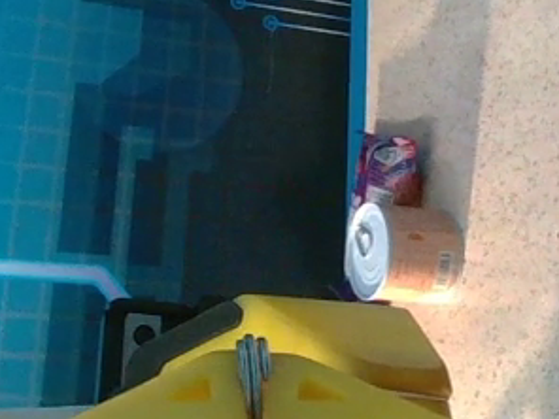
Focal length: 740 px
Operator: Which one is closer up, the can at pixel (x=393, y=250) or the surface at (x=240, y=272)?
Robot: The can at pixel (x=393, y=250).
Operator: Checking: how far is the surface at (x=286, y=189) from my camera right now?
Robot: 80.8 cm.
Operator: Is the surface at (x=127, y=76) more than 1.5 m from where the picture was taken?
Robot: No.
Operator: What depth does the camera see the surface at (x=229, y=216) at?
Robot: 78.6 cm.
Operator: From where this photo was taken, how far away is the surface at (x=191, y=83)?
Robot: 78.7 cm.
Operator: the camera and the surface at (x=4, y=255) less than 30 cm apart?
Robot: No.
